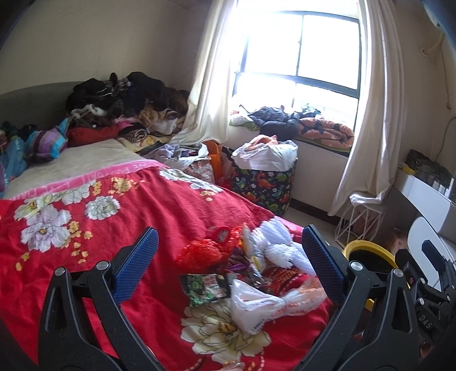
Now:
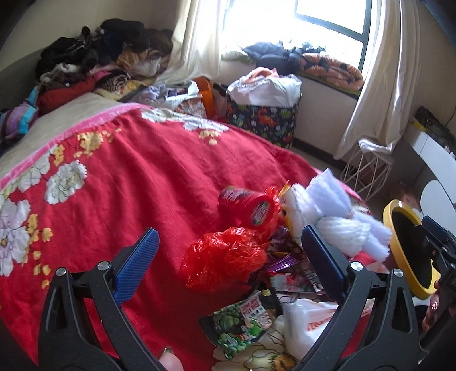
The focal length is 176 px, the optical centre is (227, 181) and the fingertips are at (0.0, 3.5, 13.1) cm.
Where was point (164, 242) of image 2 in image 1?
[168, 246]
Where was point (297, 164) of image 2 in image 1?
[266, 216]
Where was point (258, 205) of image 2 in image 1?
[221, 231]
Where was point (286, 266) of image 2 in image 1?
[237, 269]
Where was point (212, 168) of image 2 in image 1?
[205, 216]
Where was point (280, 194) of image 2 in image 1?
[240, 230]
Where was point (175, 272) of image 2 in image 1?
[172, 259]
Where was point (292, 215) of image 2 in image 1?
[246, 242]
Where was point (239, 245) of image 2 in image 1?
[206, 246]
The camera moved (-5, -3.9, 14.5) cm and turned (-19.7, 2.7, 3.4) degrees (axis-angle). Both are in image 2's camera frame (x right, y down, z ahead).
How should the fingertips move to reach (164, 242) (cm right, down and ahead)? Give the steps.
Match in image 1: (168, 246)
Lens distortion: too large to triangulate
Depth ≈ 15.9 cm
Right of the camera ≈ -6.3 cm
Down from the camera ≈ 6.1 cm
From the fingertips = (right, down, depth) - fingertips = (-6.3, 6.1, 15.9) - (0.0, 3.5, 13.1) = (-6.3, 2.6, 2.8) cm
Between the fingers? no
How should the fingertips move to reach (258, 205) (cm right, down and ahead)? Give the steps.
Match in image 1: (221, 231)
Lens distortion: small
Without the rotation = (221, 231) rotated by (19.7, -2.7, -3.4) degrees = (214, 170)
Parallax in x = 214 - 258 = -44 px
Pixels from centre = 214 - 227 = -13 px
Depth = (focal length * move right - pixels from centre * move ahead) / parallax = (176 * (-5) - (-13) * 14.5) / (-44) = (-880 - (-188.5)) / (-44) = -691.5 / (-44) = 15.7 cm
Right of the camera = (x - centre x) * depth / focal length = (258 - 227) * 15.7 / 176 = 2.8 cm
Down from the camera = (y - centre y) * depth / focal length = (205 - 181) * 15.7 / 176 = 2.1 cm
From the fingertips = (right, down, depth) - fingertips = (2.8, 2.1, 15.7) - (0.0, 3.5, 13.1) = (2.8, -1.4, 2.6) cm
Between the fingers? no
